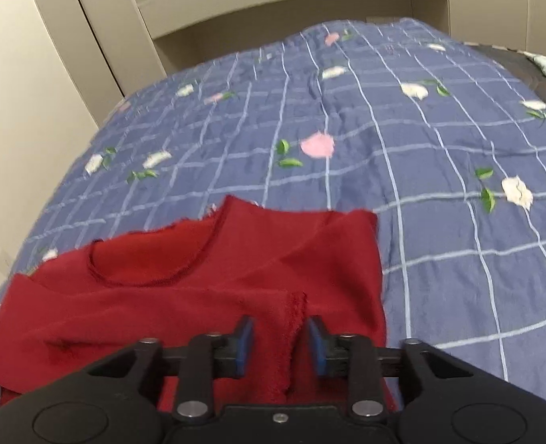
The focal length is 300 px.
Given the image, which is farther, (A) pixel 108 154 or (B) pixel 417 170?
(A) pixel 108 154

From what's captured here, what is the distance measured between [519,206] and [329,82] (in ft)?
1.222

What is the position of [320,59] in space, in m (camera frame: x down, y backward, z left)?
(-0.355, -0.576, -0.100)

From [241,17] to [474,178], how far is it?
1.551 metres

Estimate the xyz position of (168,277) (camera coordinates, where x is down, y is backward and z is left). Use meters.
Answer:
(0.048, -0.254, 0.095)

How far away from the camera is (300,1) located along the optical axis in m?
1.278

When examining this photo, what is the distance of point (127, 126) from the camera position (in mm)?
590

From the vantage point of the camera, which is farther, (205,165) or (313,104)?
(313,104)

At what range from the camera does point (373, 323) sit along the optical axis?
0.167 metres

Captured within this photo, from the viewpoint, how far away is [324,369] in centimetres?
8.6

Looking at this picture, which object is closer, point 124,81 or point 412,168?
point 412,168

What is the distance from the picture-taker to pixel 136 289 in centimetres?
22.4

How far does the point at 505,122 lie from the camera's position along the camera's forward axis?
291 millimetres

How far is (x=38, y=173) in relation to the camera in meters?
1.057

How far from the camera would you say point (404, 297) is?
0.622ft

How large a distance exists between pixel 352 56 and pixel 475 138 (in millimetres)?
352

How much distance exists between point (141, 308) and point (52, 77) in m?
1.597

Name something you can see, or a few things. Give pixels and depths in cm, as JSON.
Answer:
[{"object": "blue quilt", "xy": [457, 183], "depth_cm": 24.2}]
